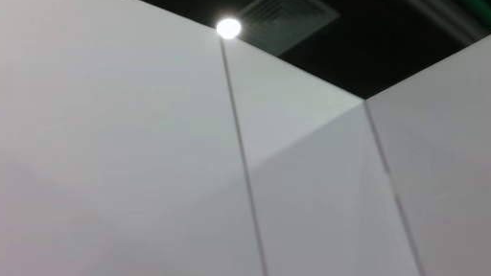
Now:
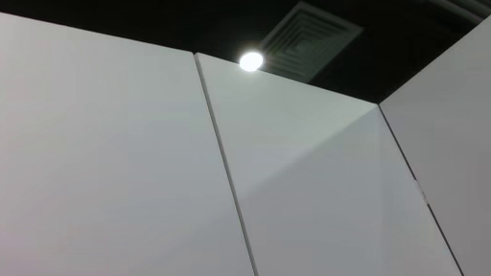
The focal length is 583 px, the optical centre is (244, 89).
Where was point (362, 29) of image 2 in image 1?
[338, 14]
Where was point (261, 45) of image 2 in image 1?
[239, 13]
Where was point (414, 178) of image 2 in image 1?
[385, 172]
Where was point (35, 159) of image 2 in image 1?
[92, 112]
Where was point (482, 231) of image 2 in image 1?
[438, 227]
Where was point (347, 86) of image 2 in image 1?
[313, 66]
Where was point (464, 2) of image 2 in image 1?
[437, 7]
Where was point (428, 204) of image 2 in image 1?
[395, 195]
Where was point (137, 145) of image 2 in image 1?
[171, 110]
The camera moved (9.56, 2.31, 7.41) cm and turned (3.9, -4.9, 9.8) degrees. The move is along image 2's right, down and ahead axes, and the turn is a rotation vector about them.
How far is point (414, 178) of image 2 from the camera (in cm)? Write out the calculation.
In image 1: (385, 172)
Lens distortion: small
With the camera's turn undone = (385, 172) rotated by (-3.9, 4.9, -9.8) degrees = (457, 185)
Shift in x = 457 − 414 = 43 px
Pixels from centre = 457 − 244 = 213 px
Depth = (focal length × move right − pixels from centre × move ahead) / shift = (583 × 9.56 − 213 × 7.41) / 43 = (5573.48 − 1578.33) / 43 = 3995.15 / 43 = 92.9 cm
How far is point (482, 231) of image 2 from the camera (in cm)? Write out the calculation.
In image 1: (438, 227)
Lens distortion: small
With the camera's turn undone = (438, 227) rotated by (-3.9, 4.9, -9.8) degrees = (524, 234)
Shift in x = 524 − 482 = 42 px
Pixels from centre = 524 − 244 = 280 px
Depth = (focal length × move right − pixels from centre × move ahead) / shift = (583 × 9.56 − 280 × 7.41) / 42 = (5573.48 − 2074.8) / 42 = 3498.68 / 42 = 83.3 cm
